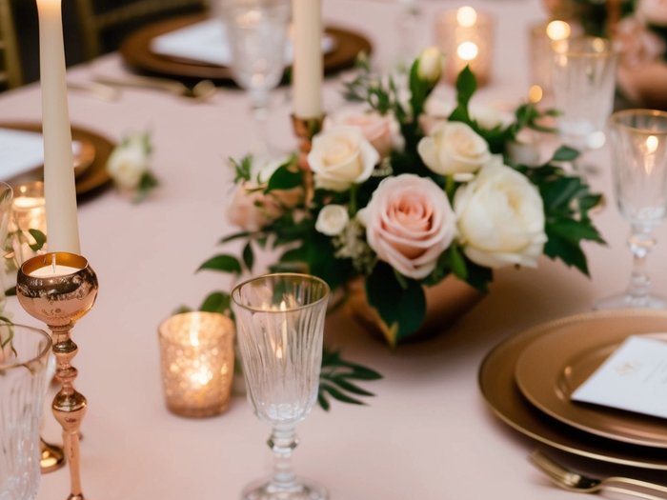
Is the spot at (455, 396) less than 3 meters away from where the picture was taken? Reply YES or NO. YES.
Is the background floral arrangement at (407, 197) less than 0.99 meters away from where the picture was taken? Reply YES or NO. NO.
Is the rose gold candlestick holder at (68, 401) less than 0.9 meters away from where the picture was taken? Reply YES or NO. NO.
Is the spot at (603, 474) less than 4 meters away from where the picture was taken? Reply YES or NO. YES.
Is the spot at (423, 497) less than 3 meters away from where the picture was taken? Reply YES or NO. YES.
